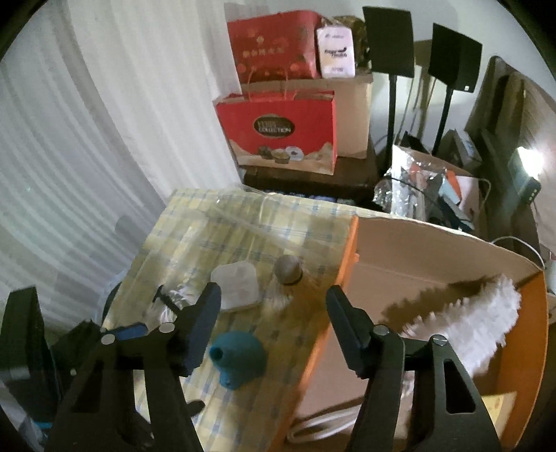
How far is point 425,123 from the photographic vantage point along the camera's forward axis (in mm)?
681

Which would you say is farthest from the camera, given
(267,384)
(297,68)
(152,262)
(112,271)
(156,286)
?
(112,271)

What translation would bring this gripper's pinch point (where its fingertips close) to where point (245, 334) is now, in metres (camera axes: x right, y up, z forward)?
(-0.032, -0.083, 0.098)

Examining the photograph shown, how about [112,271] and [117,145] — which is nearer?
[117,145]

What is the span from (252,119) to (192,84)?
0.671 feet

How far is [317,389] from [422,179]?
595mm

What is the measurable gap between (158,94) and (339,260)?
42.8 cm

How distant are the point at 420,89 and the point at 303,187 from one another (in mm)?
691

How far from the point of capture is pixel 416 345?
64 mm

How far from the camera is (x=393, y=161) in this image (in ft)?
1.655

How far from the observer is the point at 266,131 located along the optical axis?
547mm

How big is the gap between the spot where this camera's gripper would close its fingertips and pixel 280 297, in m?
0.131

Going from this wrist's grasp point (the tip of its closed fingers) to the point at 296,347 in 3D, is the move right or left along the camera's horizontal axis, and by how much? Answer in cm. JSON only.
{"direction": "right", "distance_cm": 2.6}

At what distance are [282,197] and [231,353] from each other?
240 millimetres

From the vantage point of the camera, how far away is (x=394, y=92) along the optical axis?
514 millimetres

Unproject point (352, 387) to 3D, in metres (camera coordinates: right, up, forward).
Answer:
(0.086, -0.166, 0.171)

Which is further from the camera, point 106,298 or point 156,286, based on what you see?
point 106,298

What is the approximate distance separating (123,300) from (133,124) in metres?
0.302

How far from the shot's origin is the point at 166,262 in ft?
1.031

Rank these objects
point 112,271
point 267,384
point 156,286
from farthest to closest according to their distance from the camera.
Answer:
1. point 112,271
2. point 156,286
3. point 267,384

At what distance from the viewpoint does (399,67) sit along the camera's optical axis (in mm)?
386

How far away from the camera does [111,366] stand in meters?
0.047

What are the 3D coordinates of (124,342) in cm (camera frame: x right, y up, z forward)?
(-6.1, -4.6, 6.4)

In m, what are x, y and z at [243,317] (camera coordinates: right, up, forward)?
(-0.035, -0.105, 0.245)

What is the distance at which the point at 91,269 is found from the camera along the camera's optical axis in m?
0.415

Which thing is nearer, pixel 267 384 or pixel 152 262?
pixel 267 384

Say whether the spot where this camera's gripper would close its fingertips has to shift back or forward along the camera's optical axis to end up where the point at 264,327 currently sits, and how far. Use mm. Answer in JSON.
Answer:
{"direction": "forward", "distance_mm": 105}
